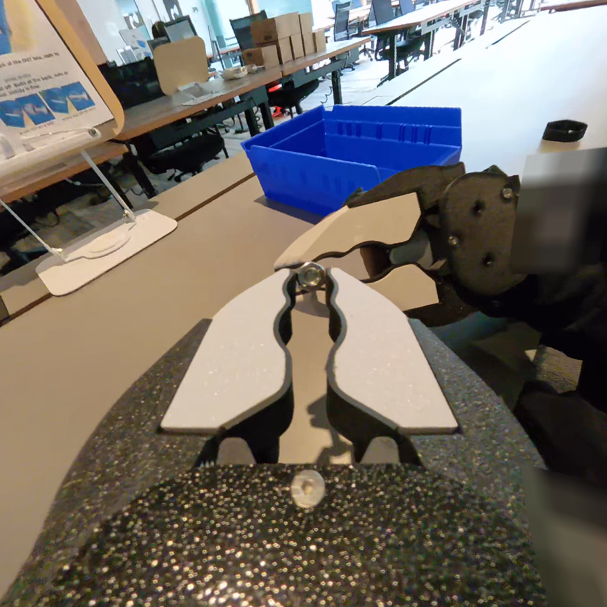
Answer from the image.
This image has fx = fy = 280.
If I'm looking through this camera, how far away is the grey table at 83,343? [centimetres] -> Approximately 36.6 centimetres.
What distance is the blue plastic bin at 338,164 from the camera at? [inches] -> Approximately 14.0 inches.
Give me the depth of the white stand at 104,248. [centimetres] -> Approximately 51.3 centimetres.
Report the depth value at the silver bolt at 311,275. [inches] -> Approximately 5.6 inches.
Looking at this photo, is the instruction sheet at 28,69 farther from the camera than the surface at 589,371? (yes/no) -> Yes.
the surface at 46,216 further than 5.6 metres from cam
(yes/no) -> No.
